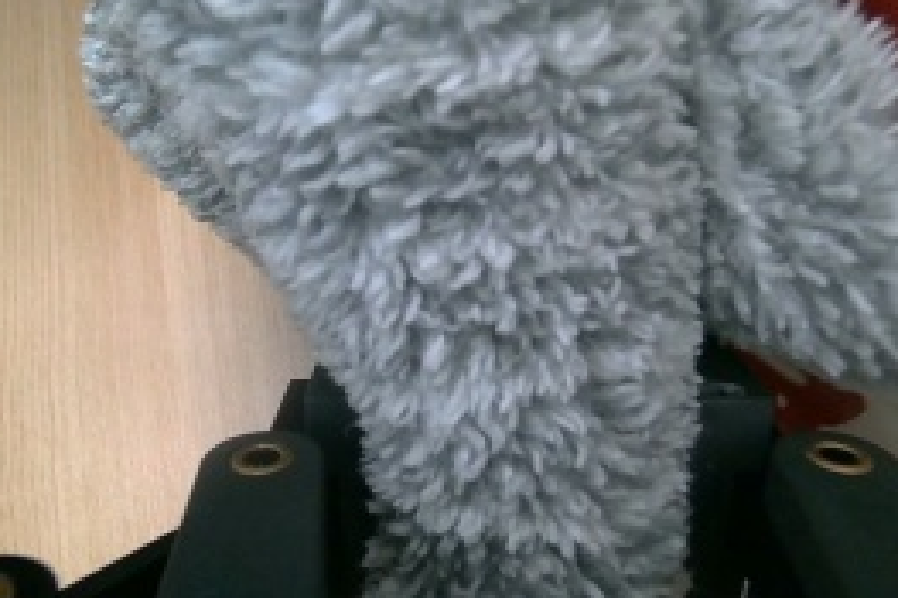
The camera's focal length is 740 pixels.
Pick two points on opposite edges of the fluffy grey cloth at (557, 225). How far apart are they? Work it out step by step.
Physical size: about 6.0 cm
Endpoints: (311, 339), (897, 68)
Apparent size = sqrt((897 - 311)^2 + (339 - 68)^2) = 646 px
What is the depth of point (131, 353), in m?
0.18
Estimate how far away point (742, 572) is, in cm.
8.0
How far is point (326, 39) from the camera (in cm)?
6.1
